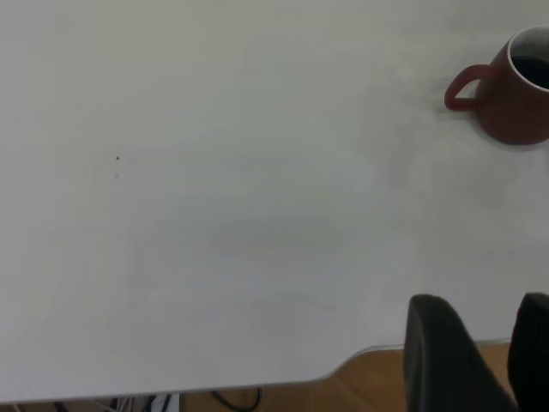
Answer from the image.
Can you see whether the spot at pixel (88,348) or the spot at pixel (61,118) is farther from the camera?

spot at pixel (61,118)

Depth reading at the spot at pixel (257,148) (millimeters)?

551

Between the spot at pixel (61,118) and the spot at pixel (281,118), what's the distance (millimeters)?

237

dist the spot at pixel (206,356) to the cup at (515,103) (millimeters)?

367

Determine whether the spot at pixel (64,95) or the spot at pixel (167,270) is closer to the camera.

spot at pixel (167,270)

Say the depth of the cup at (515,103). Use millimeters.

497

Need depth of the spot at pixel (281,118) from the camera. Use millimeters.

566

